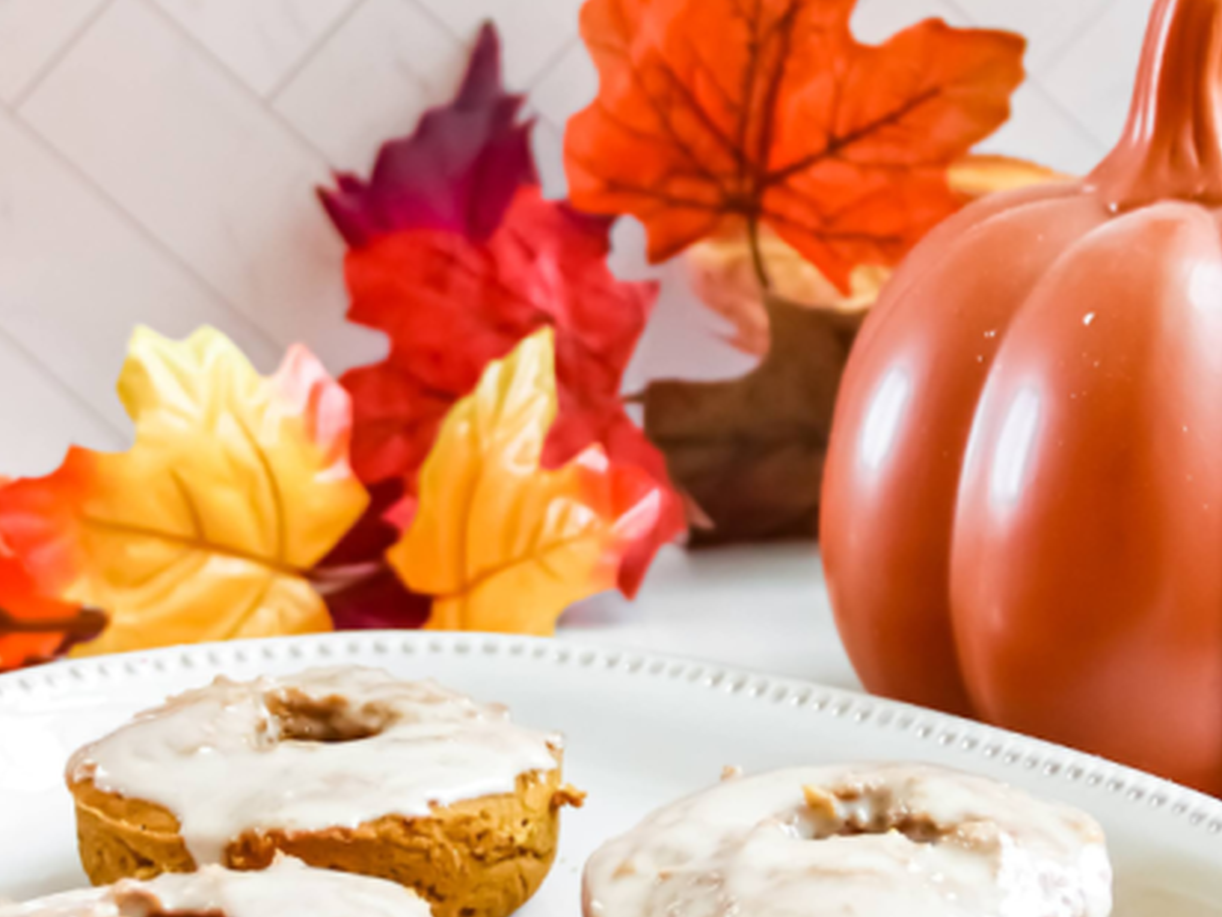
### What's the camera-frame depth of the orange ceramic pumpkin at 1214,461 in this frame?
That's 59.4 centimeters.

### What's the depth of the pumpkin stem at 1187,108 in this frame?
That's 61.5 centimeters.

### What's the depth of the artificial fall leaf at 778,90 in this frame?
That's 73.0 centimeters.

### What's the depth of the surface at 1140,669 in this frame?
That's 60.4 centimeters.

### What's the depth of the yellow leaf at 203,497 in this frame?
That's 67.8 centimeters.

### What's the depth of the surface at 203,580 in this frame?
That's 68.4 centimeters.

